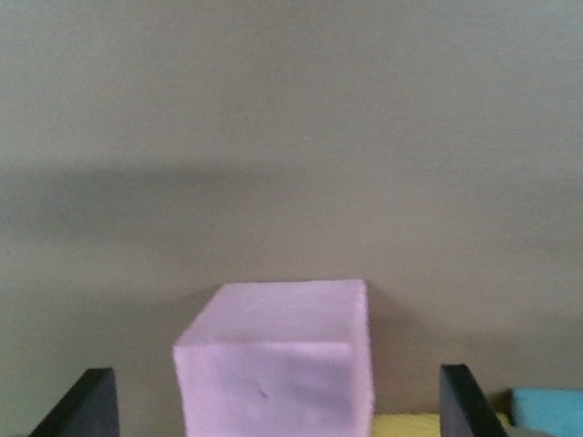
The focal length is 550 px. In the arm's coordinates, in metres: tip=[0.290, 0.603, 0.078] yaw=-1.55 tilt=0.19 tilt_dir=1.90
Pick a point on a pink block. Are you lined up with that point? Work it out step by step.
Pink block: at (274, 355)
Where the gripper would land: (302, 322)
Gap right in the picture ≈ -0.008 m
Gap up in the picture ≈ -0.008 m
Picture right, in the arm's axes = (cos(yaw), sin(yaw)) = (cos(-1.55), sin(-1.55)) = (0.021, -1.000)
Picture up, in the arm's axes = (-sin(yaw), cos(yaw)) = (1.000, 0.021)
Move = gap right × picture right + gap up × picture up = -0.008 × (0.021, -1.000) + (-0.008) × (1.000, 0.021) = (-0.008, 0.008) m
New position = tip + move = (0.290, 0.603) + (-0.008, 0.008) = (0.282, 0.611) m
Distance to move = √((-0.008)² + 0.008²) = 0.011 m
Lined up (within 0.02 m)? 0.011 < 0.02, so yes
